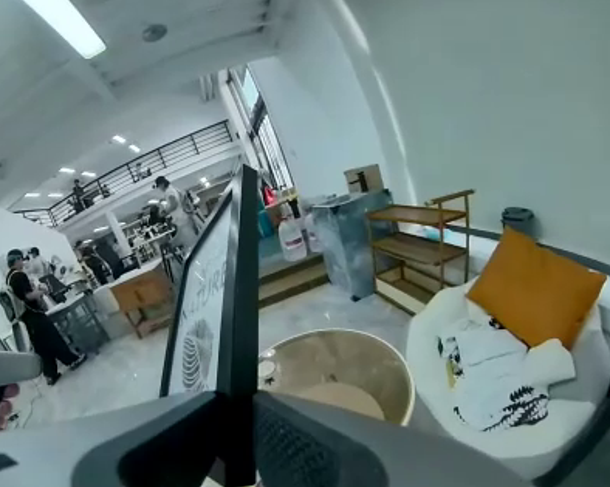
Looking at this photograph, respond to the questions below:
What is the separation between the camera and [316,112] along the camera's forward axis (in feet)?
8.066

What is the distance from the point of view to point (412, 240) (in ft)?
5.538

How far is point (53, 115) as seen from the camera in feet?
4.875

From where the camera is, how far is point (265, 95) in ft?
11.409

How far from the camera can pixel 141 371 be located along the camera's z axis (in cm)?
154.4

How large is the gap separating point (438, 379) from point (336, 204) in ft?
4.163

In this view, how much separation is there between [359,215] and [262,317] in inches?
47.95

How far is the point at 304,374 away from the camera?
956mm

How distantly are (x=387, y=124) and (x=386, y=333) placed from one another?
5.030 feet

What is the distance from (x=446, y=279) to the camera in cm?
158.6

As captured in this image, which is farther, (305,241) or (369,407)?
(305,241)

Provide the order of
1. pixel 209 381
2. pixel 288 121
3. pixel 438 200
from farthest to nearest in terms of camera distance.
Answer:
pixel 288 121 → pixel 438 200 → pixel 209 381

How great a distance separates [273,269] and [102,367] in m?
2.267

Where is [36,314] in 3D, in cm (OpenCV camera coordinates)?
(-304.7, 72.4, 148.6)

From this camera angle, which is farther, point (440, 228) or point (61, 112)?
point (61, 112)

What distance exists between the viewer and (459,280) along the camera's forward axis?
1.475 m

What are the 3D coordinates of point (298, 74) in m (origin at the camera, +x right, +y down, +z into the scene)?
(0.012, -1.872, 2.417)

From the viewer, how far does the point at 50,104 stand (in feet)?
4.438

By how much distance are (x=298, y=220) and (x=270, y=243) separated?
0.773 m

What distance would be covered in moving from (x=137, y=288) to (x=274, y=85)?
319.6 cm

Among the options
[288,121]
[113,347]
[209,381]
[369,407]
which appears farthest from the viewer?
[288,121]

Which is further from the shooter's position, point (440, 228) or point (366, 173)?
point (366, 173)

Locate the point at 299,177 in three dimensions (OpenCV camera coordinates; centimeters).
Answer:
(-6.4, -104.7, 373.2)
